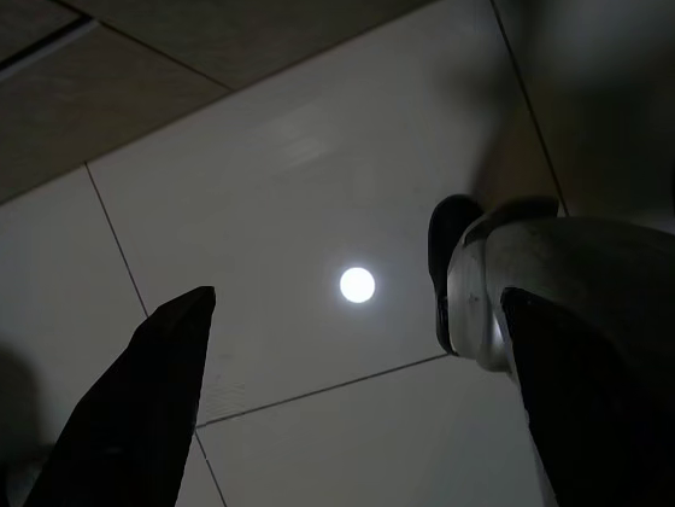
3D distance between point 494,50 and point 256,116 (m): 0.290
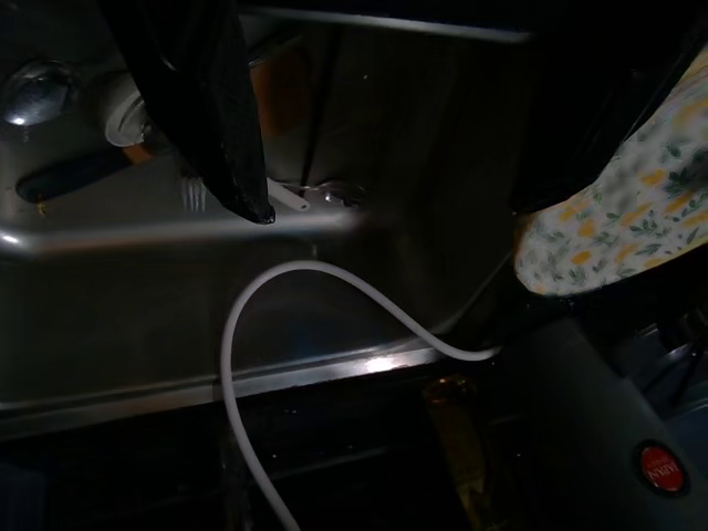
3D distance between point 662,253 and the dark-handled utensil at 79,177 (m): 0.498
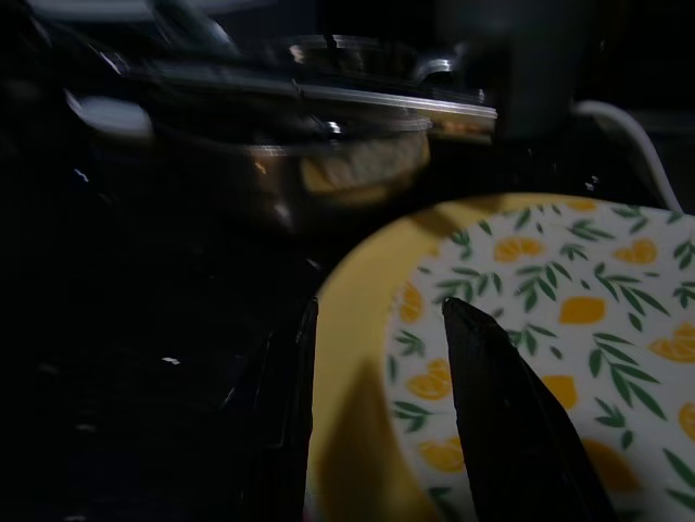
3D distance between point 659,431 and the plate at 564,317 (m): 0.054
